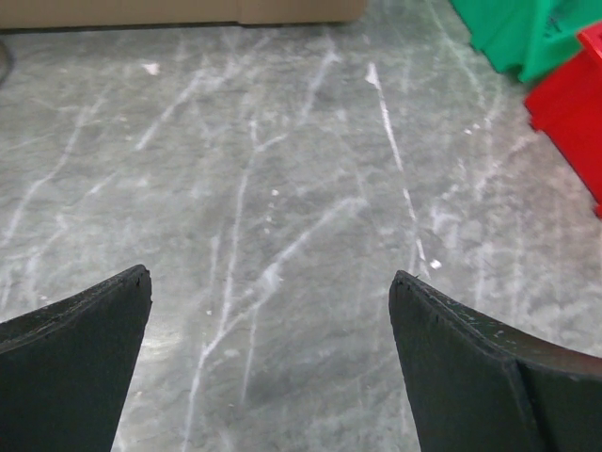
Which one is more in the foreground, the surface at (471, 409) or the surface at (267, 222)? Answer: the surface at (471, 409)
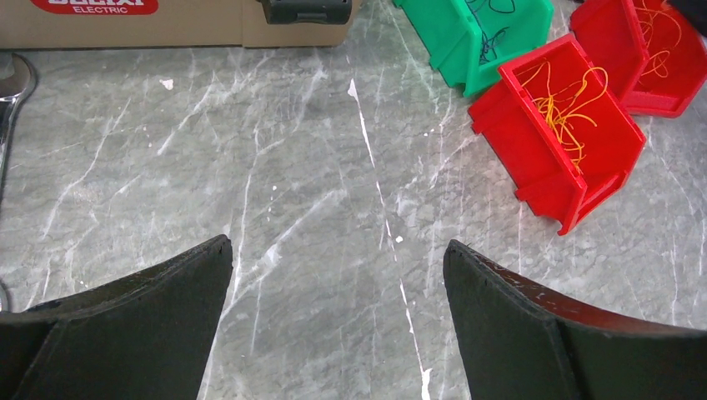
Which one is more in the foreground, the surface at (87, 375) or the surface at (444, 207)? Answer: the surface at (87, 375)
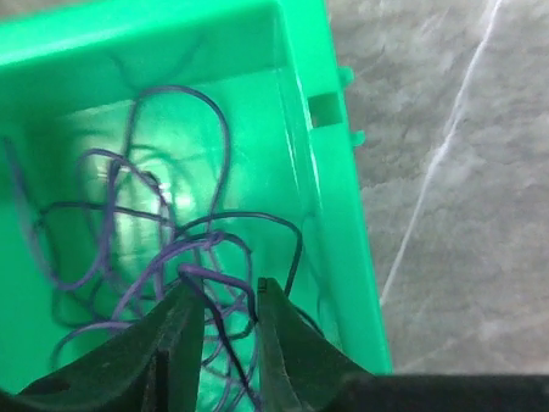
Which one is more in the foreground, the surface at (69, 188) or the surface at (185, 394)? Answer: the surface at (185, 394)
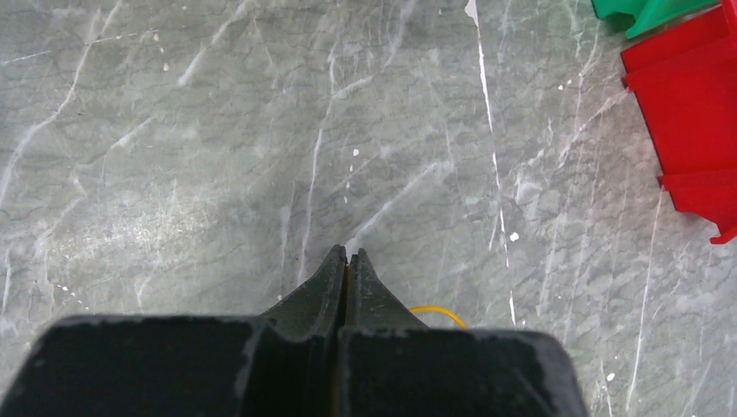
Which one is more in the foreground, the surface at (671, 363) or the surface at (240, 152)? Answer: the surface at (240, 152)
